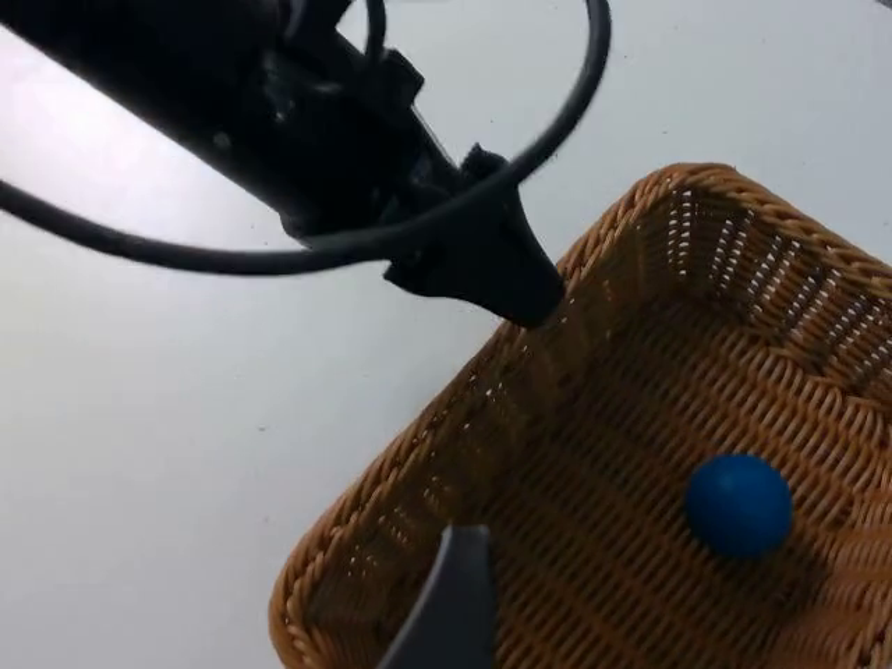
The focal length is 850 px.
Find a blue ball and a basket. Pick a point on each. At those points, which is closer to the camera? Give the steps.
Blue ball: pixel (739, 501), depth ≈ 36.3 cm
Basket: pixel (719, 326), depth ≈ 42.9 cm
Compare the depths: 36.3 < 42.9
Closer: blue ball
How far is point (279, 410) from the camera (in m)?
0.425
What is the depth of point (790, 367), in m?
0.418
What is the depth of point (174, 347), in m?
0.440
